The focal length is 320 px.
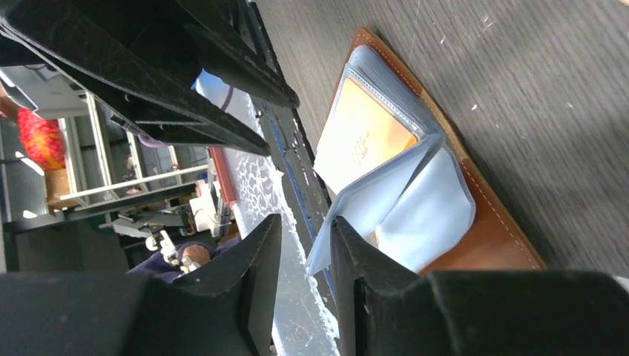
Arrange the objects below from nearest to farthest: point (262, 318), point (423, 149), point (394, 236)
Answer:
point (262, 318)
point (423, 149)
point (394, 236)

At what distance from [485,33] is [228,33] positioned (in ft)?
0.394

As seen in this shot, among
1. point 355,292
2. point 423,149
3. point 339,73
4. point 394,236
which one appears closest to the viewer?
point 355,292

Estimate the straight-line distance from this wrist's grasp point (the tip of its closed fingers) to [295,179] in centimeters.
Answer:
21.9

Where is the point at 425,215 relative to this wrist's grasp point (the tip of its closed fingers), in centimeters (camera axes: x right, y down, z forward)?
(6.2, -0.1, 1.4)

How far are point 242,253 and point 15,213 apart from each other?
4.308 metres

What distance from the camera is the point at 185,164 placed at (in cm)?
365.3

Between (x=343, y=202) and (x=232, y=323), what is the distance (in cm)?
8.6

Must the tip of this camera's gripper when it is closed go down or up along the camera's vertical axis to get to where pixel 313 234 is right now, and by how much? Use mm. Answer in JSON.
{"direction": "down", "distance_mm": 40}

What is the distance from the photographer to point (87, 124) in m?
3.428

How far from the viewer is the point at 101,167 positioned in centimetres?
343.5

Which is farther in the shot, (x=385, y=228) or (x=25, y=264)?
(x=25, y=264)

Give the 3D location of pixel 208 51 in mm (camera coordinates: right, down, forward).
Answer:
(-56, -71, 175)

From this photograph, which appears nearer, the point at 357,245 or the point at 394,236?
the point at 357,245

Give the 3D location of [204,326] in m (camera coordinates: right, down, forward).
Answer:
(-0.017, 0.023, 0.050)

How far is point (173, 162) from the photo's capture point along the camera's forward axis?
11.757 ft

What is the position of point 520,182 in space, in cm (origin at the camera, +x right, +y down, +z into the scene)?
(8.5, 0.0, 12.8)

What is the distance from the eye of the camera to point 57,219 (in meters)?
3.361

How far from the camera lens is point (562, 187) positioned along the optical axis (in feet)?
0.375

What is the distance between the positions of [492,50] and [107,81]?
16.1 cm

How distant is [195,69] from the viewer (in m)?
0.206

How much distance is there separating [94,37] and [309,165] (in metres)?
0.212

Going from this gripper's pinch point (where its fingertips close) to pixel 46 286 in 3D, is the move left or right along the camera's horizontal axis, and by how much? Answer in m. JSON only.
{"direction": "left", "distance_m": 0.024}

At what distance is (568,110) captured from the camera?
0.107m

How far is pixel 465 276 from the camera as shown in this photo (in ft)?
0.111

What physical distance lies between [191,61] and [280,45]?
0.454 feet

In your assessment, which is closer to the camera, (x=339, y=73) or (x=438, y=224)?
(x=438, y=224)
